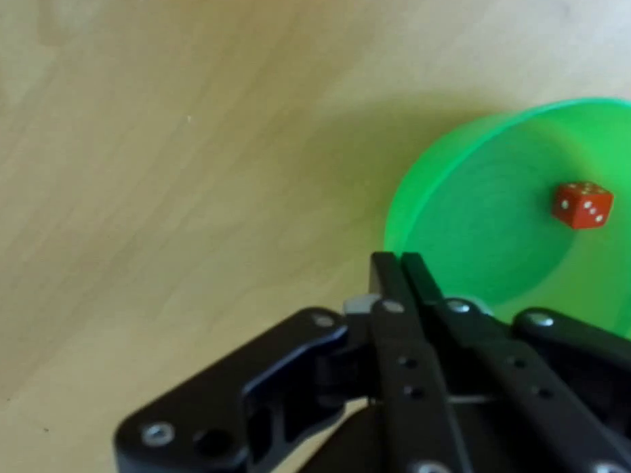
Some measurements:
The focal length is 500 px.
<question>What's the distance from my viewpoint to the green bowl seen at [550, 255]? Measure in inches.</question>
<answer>8.6 inches.</answer>
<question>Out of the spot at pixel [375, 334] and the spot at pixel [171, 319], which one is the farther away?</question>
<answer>The spot at pixel [171, 319].</answer>
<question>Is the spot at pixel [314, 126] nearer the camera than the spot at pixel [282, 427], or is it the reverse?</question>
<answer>The spot at pixel [282, 427].</answer>
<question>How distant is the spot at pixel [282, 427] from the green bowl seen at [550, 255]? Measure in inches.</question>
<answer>6.2 inches.</answer>
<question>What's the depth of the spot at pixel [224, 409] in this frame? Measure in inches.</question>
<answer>3.5 inches.</answer>
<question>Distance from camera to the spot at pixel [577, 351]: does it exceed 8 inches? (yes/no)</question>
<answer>No.</answer>
